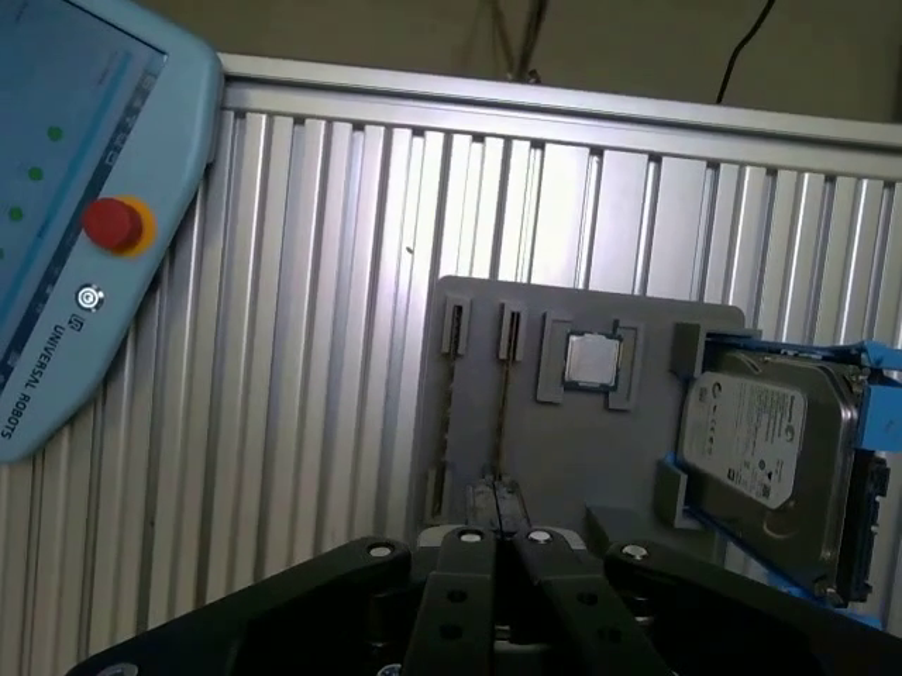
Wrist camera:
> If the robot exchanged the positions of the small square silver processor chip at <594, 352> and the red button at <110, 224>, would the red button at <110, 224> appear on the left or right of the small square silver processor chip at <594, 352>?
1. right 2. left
1. right
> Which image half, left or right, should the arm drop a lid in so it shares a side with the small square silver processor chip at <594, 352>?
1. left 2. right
2. right
